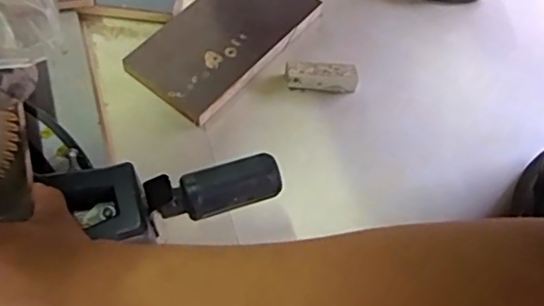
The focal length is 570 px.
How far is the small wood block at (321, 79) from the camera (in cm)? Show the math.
Edge pixels: (284, 75), (358, 79)
Real size ≈ 7.5 cm
Size in pixels = √((358 - 284)² + (79 - 75)²) = 74 px
Distance = focal length × real size / size in pixels = 570 × 7.5 / 74 = 57.8 cm
